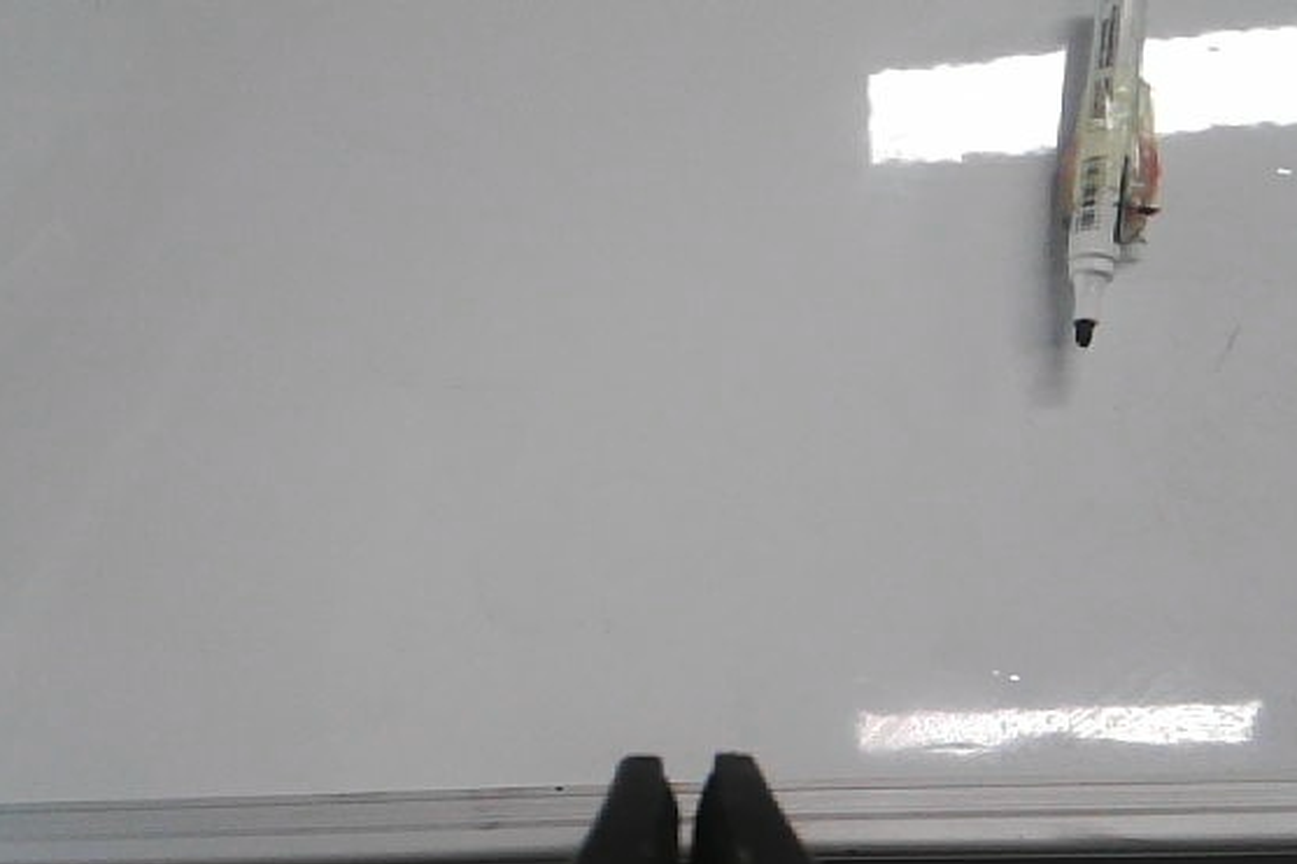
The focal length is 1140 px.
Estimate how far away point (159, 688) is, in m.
0.344
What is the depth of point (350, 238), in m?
0.380
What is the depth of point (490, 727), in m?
0.334
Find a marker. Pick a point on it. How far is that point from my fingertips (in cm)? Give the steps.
Where the fingertips would meet: at (682, 838), depth ~ 11.6 cm
Marker: at (1111, 164), depth ~ 33.9 cm
Ahead = object depth - fingertip depth = 33.9 - 11.6 = 22.3 cm
Right of the fingertips ~ 12.5 cm
Down from the fingertips ~ -13.5 cm
Distance = sqrt(ahead**2 + right**2 + down**2) = sqrt(22.3**2 + 12.5**2 + (-13.5)**2) = 28.9 cm
